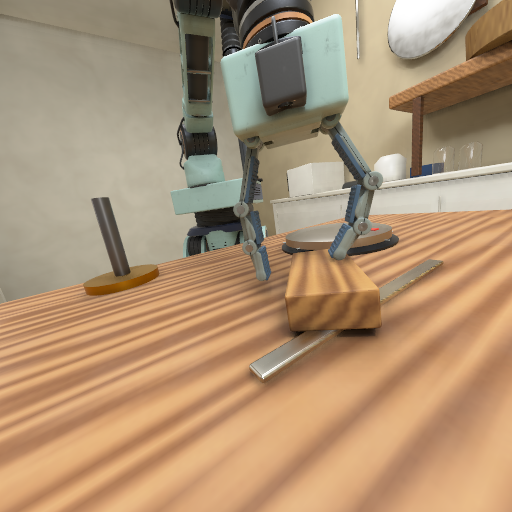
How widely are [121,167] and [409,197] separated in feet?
10.255

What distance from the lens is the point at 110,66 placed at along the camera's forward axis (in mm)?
2600

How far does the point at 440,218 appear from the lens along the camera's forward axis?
512 millimetres

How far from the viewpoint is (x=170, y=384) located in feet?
0.425

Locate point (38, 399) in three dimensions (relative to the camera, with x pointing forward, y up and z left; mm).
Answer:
(133, -88, 134)

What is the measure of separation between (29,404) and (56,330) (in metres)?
0.119

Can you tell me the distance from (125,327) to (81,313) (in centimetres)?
9.9

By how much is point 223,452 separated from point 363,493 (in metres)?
0.052

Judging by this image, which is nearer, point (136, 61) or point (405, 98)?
point (405, 98)

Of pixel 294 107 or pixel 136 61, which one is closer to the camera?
pixel 294 107

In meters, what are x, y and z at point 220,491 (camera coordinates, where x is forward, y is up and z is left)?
(0.077, -0.083, 0.013)

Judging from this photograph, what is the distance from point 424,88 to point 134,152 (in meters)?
3.028

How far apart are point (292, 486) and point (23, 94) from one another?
3699 millimetres

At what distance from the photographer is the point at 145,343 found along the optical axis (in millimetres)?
177

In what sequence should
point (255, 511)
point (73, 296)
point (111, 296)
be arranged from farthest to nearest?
point (73, 296) → point (111, 296) → point (255, 511)

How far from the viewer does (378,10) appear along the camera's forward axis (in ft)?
5.319

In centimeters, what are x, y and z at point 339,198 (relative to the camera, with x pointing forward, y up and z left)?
(177.4, 46.9, -68.2)

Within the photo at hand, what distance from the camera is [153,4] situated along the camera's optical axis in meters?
2.180

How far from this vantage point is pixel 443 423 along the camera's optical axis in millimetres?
88

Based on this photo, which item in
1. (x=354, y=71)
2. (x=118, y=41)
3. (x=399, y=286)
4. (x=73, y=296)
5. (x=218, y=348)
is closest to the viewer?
(x=218, y=348)

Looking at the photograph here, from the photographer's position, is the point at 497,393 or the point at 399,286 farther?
the point at 399,286

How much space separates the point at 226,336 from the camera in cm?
16.9

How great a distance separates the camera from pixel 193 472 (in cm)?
8.4
